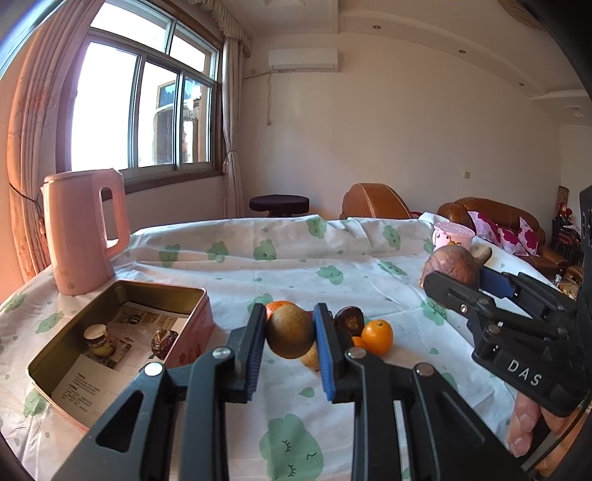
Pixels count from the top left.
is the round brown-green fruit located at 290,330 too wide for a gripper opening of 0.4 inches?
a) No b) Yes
b
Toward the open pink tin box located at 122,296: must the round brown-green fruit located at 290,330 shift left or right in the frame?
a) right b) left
b
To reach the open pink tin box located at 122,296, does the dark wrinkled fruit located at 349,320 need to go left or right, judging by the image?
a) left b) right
a
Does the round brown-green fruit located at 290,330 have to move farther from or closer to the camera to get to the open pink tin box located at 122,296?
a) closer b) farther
b
